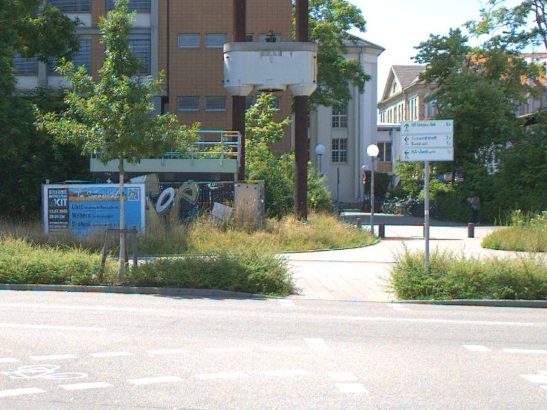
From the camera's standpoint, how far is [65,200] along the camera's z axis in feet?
99.6

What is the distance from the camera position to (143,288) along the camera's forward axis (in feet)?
65.1

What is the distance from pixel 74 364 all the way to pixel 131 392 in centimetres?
184

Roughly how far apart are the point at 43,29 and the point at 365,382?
3119 centimetres

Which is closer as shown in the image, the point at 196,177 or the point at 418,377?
the point at 418,377

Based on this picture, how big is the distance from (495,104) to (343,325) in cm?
4287

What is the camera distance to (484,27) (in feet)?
161

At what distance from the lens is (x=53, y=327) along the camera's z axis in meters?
13.7

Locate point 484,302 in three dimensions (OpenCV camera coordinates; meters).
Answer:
(3.93, 1.75, 18.73)

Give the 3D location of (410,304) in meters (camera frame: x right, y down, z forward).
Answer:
(2.56, 1.78, 18.60)

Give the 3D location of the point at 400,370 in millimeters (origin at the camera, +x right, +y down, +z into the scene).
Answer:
(1324, 1659, 10420)

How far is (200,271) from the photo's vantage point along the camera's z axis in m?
20.0

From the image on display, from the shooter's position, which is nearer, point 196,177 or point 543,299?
point 543,299

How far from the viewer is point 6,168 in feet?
126

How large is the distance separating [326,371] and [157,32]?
5005cm

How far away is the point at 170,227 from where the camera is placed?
29.2 m

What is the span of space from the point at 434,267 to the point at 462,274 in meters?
0.61

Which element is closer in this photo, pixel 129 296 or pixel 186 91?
pixel 129 296

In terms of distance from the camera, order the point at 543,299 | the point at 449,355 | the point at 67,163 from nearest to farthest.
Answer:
1. the point at 449,355
2. the point at 543,299
3. the point at 67,163

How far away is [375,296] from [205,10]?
136ft

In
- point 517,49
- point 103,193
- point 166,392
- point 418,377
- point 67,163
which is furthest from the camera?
point 517,49

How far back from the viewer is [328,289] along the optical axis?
808 inches

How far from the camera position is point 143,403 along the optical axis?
807 centimetres
